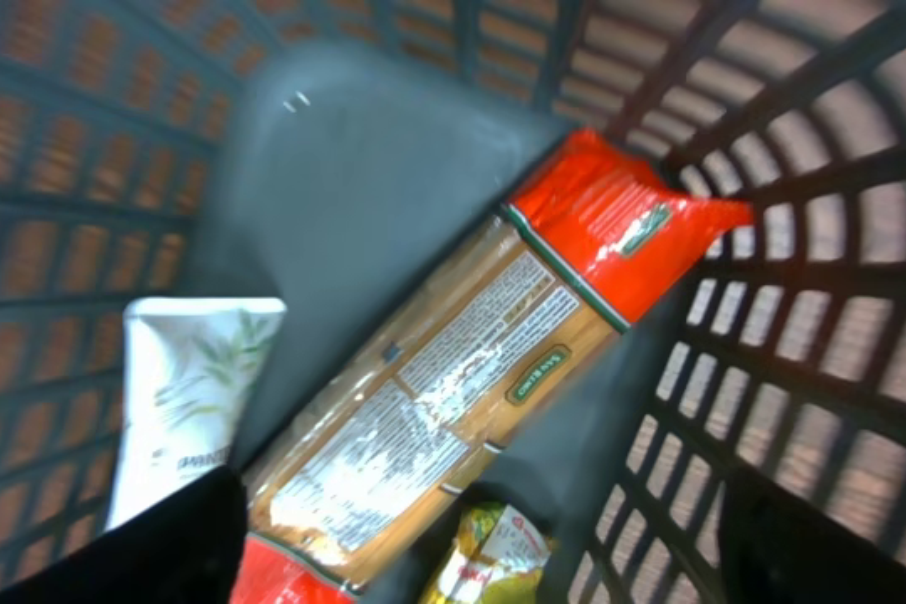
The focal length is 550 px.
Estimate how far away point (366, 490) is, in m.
0.242
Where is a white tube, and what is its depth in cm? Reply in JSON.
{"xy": [197, 338], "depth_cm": 22.8}
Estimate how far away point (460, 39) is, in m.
0.213
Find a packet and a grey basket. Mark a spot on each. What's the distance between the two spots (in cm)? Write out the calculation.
Packet: pixel (562, 269), depth ≈ 21.7 cm
Grey basket: pixel (190, 148), depth ≈ 23.5 cm
Gap across the image ≈ 16.7 cm
Depth gap = 23.5 − 21.7 = 1.8 cm
Total distance = √(gap across the image² + depth gap²) = √(16.7² + 1.8²) = 16.8 cm
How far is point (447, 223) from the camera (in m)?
0.271
